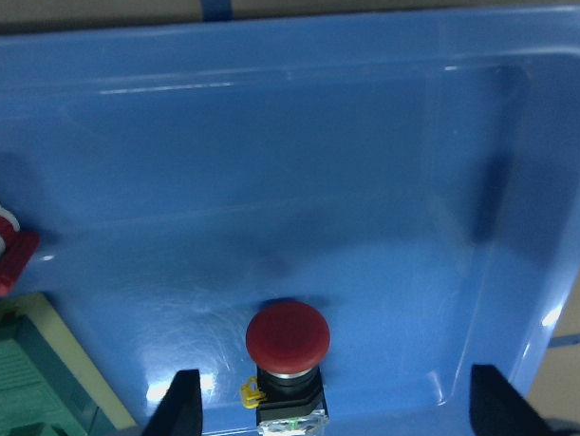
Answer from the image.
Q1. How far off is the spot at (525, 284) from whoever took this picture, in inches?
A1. about 7.6 in

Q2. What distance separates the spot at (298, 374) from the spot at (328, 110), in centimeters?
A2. about 11.1 cm

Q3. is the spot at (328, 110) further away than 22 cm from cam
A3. no

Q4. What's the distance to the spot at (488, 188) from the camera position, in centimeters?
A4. about 18.7 cm

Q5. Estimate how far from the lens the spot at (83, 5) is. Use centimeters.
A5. about 13.5 cm

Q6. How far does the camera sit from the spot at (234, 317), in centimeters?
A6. about 21.7 cm

